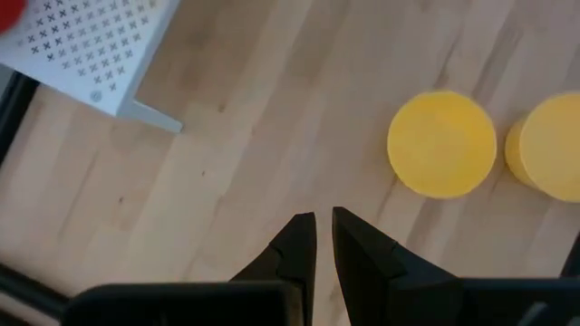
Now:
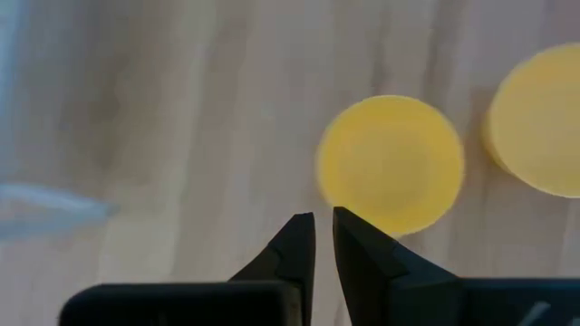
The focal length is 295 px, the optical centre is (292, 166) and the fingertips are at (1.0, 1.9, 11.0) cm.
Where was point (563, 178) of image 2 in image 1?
[559, 187]
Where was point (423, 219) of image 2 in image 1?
[456, 190]
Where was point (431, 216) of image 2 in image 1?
[462, 189]
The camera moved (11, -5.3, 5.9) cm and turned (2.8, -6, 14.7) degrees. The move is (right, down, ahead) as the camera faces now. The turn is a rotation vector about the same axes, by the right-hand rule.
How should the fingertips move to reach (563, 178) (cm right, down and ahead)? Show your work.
Match in image 1: (559, 187)
Lens distortion: small
With the camera's turn undone = (559, 187) rotated by (-2.8, 6, -14.7) degrees = (619, 124)
Shift in x = 619 − 563 = 56 px
Pixels from centre = 619 − 292 = 327 px
Depth = (focal length × move right − pixels from centre × move ahead) / shift = (295 × 11 − 327 × 5.9) / 56 = (3245 − 1929.3) / 56 = 1315.7 / 56 = 23.5 cm
Right of the camera ≈ 21.9 cm
Down from the camera ≈ 1.0 cm
From the fingertips = (right, down, depth) − fingertips = (21.9, 1.0, 23.5) − (1.0, 1.9, 11.0) = (20.9, -0.9, 12.5) cm
Would the fingertips close on that exact spot? no
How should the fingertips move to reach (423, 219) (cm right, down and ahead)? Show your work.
Match in image 1: (456, 190)
Lens distortion: small
With the camera's turn undone = (456, 190) rotated by (-2.8, 6, -14.7) degrees = (502, 157)
Shift in x = 502 − 423 = 79 px
Pixels from centre = 502 − 292 = 210 px
Depth = (focal length × move right − pixels from centre × move ahead) / shift = (295 × 11 − 210 × 5.9) / 79 = (3245 − 1239) / 79 = 2006 / 79 = 25.4 cm
Right of the camera ≈ 11.4 cm
Down from the camera ≈ 4.6 cm
From the fingertips = (right, down, depth) − fingertips = (11.4, 4.6, 25.4) − (1.0, 1.9, 11.0) = (10.4, 2.7, 14.4) cm
Would the fingertips close on that exact spot? no
